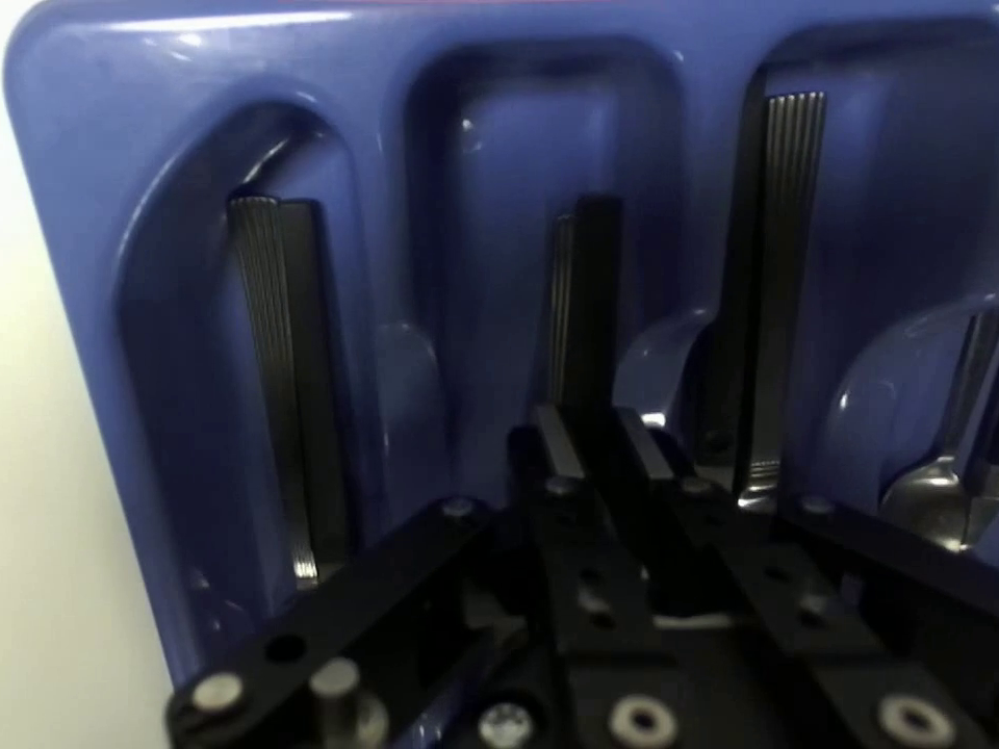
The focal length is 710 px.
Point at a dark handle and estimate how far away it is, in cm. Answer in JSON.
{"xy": [594, 303], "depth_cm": 15.7}
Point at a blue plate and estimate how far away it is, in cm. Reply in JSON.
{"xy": [107, 95], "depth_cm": 14.5}
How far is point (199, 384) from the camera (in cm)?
20.2
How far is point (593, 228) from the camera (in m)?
0.153
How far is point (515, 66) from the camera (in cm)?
17.1
